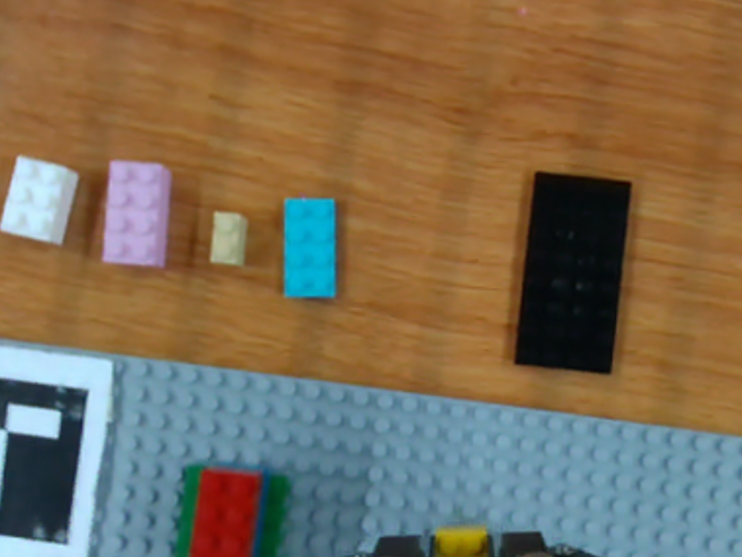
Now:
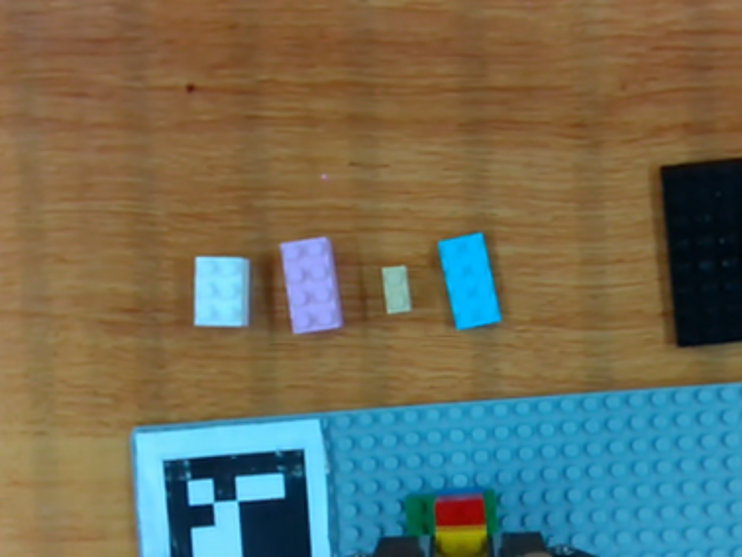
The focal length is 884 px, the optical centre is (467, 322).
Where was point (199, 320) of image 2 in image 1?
[5, 225]
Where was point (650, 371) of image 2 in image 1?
[481, 383]
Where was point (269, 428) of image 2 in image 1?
[58, 360]
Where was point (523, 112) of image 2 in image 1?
[404, 85]
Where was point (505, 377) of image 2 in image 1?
[326, 358]
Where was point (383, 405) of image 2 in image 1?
[189, 360]
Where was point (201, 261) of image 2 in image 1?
[21, 162]
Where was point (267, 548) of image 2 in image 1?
[27, 489]
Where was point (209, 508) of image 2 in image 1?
out of view
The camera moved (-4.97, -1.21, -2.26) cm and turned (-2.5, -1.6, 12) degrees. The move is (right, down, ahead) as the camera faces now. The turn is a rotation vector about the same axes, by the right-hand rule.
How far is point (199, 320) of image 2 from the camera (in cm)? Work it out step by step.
In image 1: (5, 225)
Lens distortion: small
With the camera's turn undone = (5, 225) rotated by (2.5, 1.6, -12) degrees = (20, 283)
Parallax in x = 20 - 199 = -179 px
Pixels from centre = 20 - 467 = -447 px
Depth = (focal length × move right - pixels from centre × move ahead) / parallax = (884 × (-4.97) - (-447) × (-2.26)) / (-179) = (-4393.48 - 1010.22) / (-179) = -5403.7 / (-179) = 30.2 cm
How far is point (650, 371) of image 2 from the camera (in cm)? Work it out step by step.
In image 1: (481, 383)
Lens distortion: small
With the camera's turn undone = (481, 383) rotated by (2.5, 1.6, -12) degrees = (514, 338)
Parallax in x = 514 - 650 = -136 px
Pixels from centre = 514 - 467 = 47 px
Depth = (focal length × move right - pixels from centre × move ahead) / parallax = (884 × (-4.97) - 47 × (-2.26)) / (-136) = (-4393.48 - (-106.22)) / (-136) = -4287.26 / (-136) = 31.5 cm
